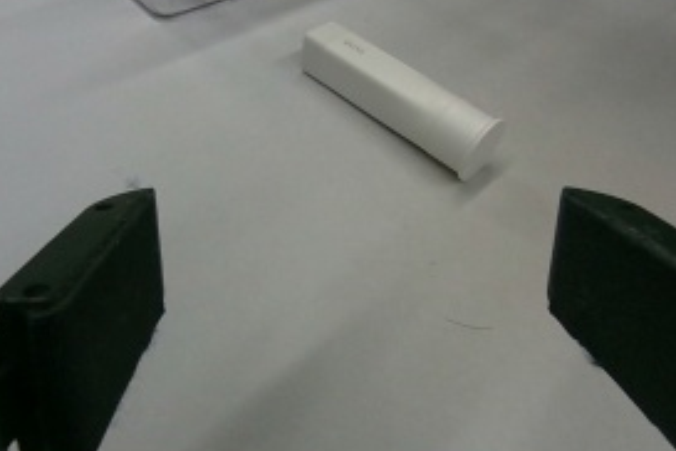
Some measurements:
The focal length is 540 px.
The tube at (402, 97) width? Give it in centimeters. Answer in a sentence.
The width of the tube at (402, 97) is 2.3 cm.
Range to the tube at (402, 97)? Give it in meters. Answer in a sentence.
Measured from the camera, the tube at (402, 97) is 0.208 m away.
